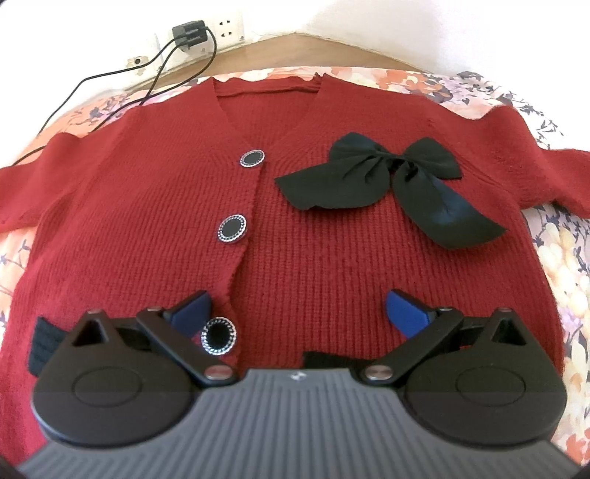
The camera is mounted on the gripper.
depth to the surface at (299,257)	17.0 cm.
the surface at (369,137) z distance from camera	24.2 cm.
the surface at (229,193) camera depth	20.2 cm.
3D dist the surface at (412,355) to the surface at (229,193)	17.2 cm.
